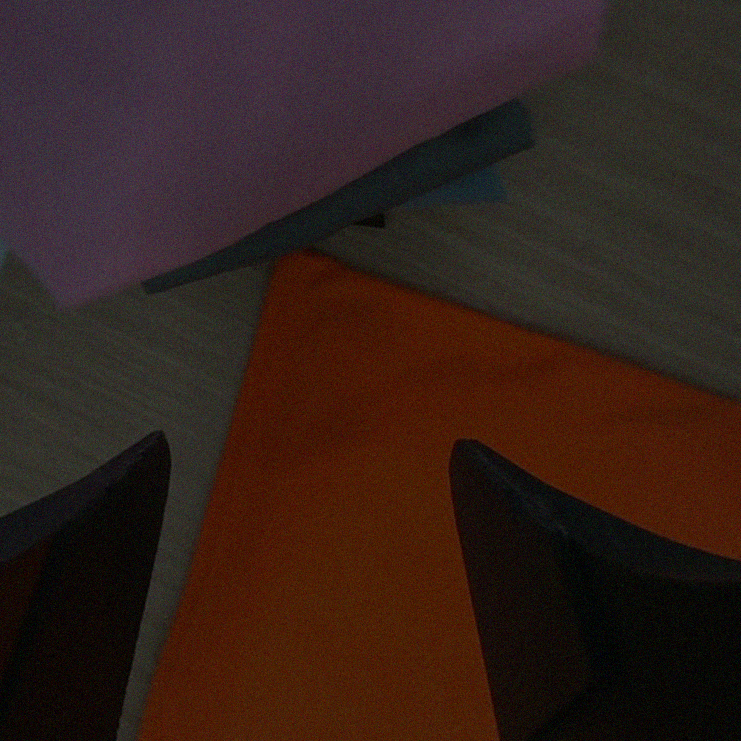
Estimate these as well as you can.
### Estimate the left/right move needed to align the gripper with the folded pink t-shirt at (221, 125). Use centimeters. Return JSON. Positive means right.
{"right_cm": -3.1}

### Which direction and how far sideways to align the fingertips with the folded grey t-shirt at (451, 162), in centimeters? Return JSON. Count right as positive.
{"right_cm": 5.3}

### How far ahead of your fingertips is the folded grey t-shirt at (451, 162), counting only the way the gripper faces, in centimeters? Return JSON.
{"result_cm": 13.4}

